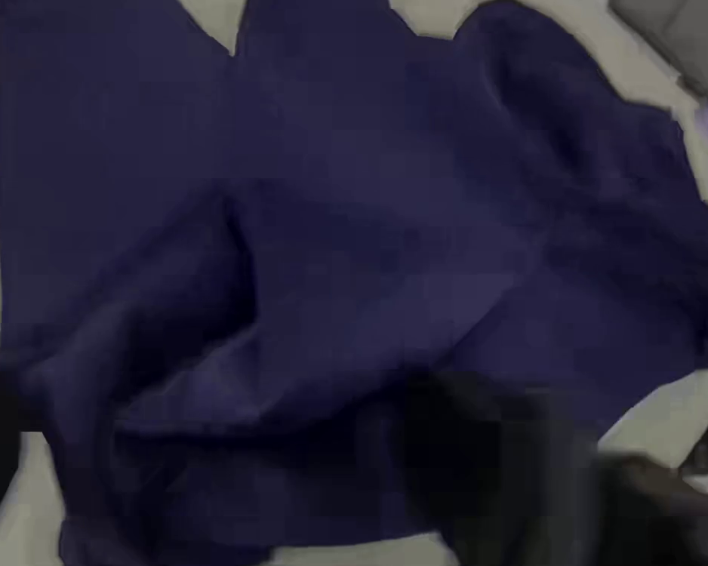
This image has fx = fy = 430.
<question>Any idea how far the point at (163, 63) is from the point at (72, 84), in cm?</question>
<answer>5.7 cm.</answer>
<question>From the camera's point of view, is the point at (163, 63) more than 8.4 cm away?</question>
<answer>Yep.</answer>
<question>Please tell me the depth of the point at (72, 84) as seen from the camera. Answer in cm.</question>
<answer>18.8 cm.</answer>
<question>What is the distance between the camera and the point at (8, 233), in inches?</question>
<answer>6.0 in.</answer>
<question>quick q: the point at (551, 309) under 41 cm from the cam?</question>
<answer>Yep.</answer>
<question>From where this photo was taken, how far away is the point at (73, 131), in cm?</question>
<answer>17.9 cm.</answer>
